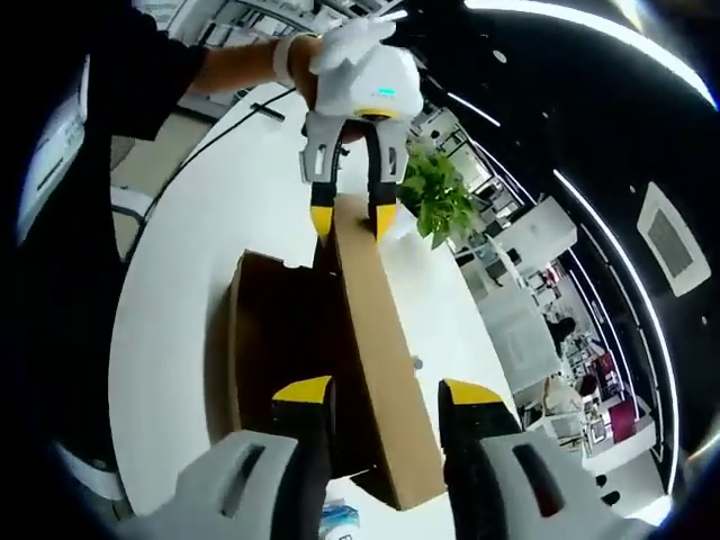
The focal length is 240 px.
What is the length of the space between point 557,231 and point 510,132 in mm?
2349

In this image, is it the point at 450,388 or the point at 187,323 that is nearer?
the point at 450,388

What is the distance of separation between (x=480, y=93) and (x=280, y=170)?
456.9 centimetres

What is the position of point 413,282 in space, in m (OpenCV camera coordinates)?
(0.115, 0.026, 0.739)

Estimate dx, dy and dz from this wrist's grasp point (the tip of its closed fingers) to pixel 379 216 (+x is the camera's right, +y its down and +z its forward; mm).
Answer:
(-8, -113, 103)

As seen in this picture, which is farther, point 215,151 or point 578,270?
point 578,270

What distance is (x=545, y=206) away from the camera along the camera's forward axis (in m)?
4.20

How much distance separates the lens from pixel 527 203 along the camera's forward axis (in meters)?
4.47

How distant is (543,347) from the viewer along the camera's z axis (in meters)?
0.86

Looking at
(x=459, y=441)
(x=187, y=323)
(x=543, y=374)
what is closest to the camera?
(x=459, y=441)

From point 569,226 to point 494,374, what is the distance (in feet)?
16.58

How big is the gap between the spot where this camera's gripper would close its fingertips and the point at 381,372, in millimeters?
12

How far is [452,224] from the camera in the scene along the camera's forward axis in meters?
0.69

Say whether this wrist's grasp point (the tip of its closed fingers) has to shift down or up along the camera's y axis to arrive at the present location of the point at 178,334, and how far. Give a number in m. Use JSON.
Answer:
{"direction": "down", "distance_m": 0.027}

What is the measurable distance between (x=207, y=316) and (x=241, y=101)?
93.2 cm

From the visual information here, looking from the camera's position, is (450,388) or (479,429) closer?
(479,429)

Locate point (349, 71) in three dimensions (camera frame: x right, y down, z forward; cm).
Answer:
(-1.9, -13.7, 11.5)

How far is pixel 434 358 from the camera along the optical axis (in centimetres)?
59.6

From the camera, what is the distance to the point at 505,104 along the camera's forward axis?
108.23 inches

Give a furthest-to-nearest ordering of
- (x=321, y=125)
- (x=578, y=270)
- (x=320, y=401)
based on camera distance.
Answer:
1. (x=578, y=270)
2. (x=321, y=125)
3. (x=320, y=401)

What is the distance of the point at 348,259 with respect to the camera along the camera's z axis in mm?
198

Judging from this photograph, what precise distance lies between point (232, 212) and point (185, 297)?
0.22m

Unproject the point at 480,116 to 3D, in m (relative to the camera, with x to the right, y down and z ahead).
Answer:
(2.258, -3.431, 3.932)

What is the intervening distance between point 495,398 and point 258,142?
819mm

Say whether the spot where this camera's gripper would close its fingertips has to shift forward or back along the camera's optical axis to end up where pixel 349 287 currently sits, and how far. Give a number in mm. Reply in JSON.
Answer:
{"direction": "forward", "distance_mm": 51}

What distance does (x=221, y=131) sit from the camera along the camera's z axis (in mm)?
499

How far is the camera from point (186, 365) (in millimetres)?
220
